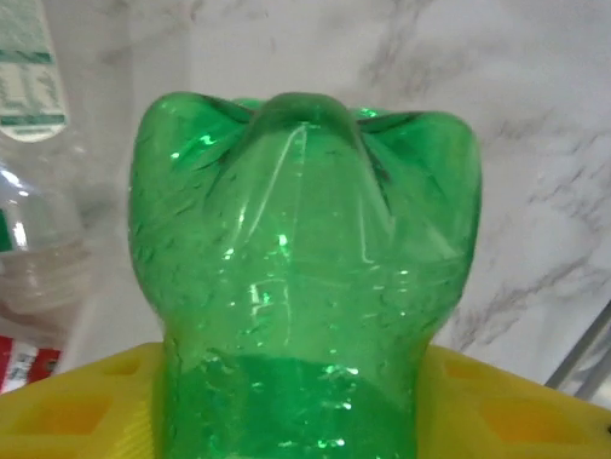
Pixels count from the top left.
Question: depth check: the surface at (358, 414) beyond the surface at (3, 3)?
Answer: no

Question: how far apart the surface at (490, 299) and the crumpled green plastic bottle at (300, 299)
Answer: approximately 252mm

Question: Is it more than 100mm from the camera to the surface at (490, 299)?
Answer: yes

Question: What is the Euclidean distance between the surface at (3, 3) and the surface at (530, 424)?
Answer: approximately 225mm

